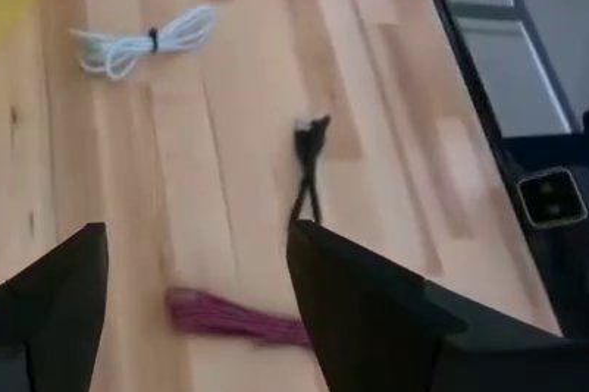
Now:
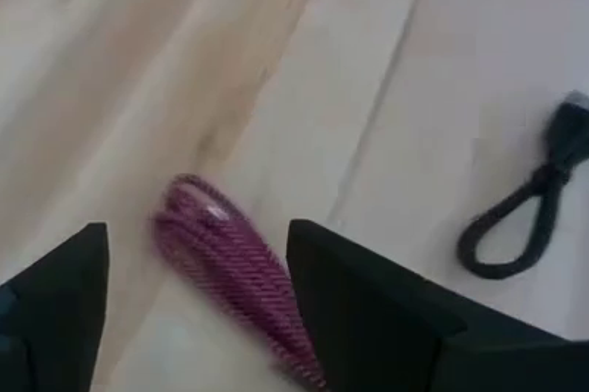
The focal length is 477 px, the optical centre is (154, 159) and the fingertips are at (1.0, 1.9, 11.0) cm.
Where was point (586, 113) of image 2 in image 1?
[308, 131]
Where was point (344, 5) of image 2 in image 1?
[175, 123]
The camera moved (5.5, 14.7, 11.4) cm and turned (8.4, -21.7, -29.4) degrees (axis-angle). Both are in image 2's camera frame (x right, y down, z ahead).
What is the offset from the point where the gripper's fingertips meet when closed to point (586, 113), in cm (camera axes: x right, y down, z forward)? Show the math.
In image 1: (308, 131)
Lens distortion: small
With the camera's turn undone = (308, 131) rotated by (-8.4, 21.7, 29.4) degrees = (516, 353)
Parallax in y = 353 - 113 = 240 px
Pixels from centre = 353 - 159 = 194 px
Depth = (focal length × move down - pixels from centre × move ahead) / parallax = (477 × 14.7 - 194 × 11.4) / 240 = (7011.9 - 2211.6) / 240 = 4800.3 / 240 = 20.0 cm
Right of the camera ≈ 18.4 cm
Down from the camera ≈ -2.0 cm
Offset = (right, down, depth) - fingertips = (18.4, -2.0, 20.0) - (1.0, 1.9, 11.0) = (17.4, -3.9, 9.0) cm
Between the fingers? no
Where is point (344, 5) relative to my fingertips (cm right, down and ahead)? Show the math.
In image 1: (175, 123)
Lens distortion: small
With the camera's turn undone = (175, 123) rotated by (-8.4, 21.7, 29.4) degrees = (359, 256)
Parallax in y = 256 - 5 = 251 px
Pixels from centre = 256 - 159 = 97 px
Depth = (focal length × move down - pixels from centre × move ahead) / parallax = (477 × 14.7 - 97 × 11.4) / 251 = (7011.9 - 1105.8) / 251 = 5906.1 / 251 = 23.5 cm
Right of the camera = (x - centre x) × depth / focal length = (344 - 154) × 23.5 / 477 = 9.4 cm
Down from the camera = (y - centre y) × depth / focal length = (5 - 159) × 23.5 / 477 = -7.6 cm
Offset = (right, down, depth) - fingertips = (9.4, -7.6, 23.5) - (1.0, 1.9, 11.0) = (8.4, -9.5, 12.5) cm
Between the fingers? no
